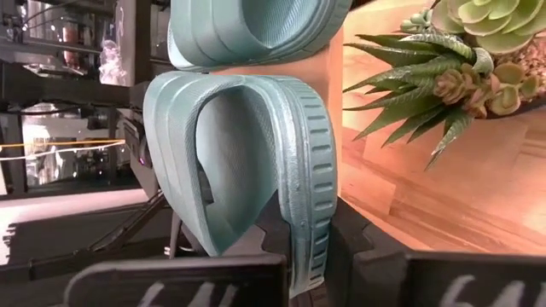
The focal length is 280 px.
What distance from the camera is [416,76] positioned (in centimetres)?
16.2

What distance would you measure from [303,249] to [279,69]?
0.424ft

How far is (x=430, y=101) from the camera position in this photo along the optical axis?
0.184m

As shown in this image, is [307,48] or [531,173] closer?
[307,48]

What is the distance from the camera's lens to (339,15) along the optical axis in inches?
5.42

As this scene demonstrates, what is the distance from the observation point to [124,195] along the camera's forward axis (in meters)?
3.413

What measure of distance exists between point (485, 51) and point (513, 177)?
4.53 inches

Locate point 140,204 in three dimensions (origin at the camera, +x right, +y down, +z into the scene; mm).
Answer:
(-1712, 611, 3418)

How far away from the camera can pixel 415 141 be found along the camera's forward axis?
0.905 feet

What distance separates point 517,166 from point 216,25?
24.2 cm

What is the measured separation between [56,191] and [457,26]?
405.6 centimetres

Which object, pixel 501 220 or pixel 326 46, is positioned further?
pixel 501 220

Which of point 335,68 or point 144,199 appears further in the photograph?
point 144,199

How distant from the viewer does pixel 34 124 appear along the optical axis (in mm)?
2851

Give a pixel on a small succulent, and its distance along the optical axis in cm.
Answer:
(444, 77), 15.3 cm

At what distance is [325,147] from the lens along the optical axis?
0.282 ft

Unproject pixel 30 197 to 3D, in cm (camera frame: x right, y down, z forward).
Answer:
(-275.5, 47.1, 304.0)

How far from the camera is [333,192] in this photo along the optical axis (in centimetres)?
8.5
